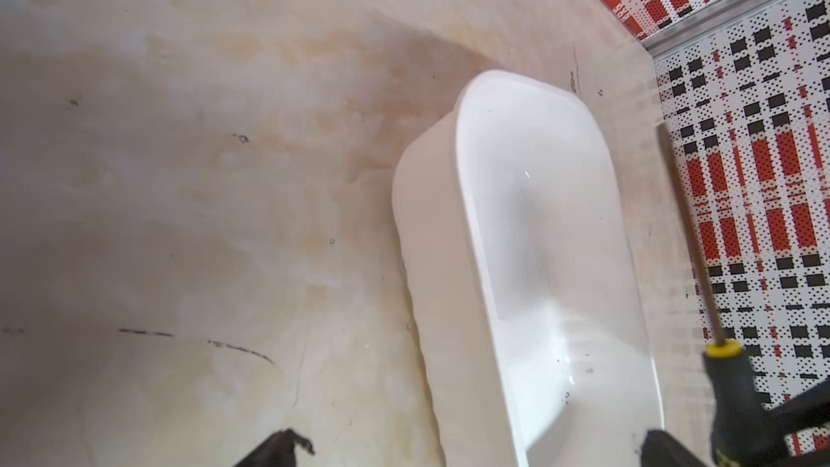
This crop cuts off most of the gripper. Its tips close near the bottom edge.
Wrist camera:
Input: In this wrist-cam shot, is the screwdriver near 747,441 on the left or the right side of the fingers?
A) right B) left
Output: A
Input: Along the approach vector, what's the offset from the TCP to the screwdriver near 747,441?
A) 0.073 metres B) 0.040 metres
Output: B
